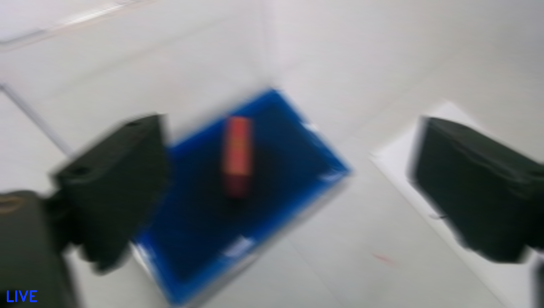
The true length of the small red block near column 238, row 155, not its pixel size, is 0.05m.
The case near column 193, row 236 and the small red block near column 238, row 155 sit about 0.06m from each other.
